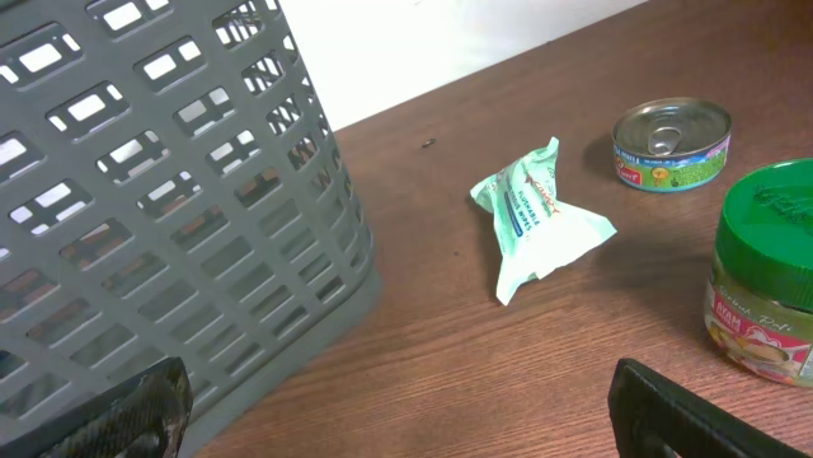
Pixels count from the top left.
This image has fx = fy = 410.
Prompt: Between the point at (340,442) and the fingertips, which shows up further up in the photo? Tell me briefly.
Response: The fingertips are further up in the photo.

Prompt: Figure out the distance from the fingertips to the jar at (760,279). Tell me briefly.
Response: The jar at (760,279) lies roughly 16 cm from the fingertips.

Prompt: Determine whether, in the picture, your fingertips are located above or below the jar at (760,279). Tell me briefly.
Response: In the picture, the fingertips are below the jar at (760,279).

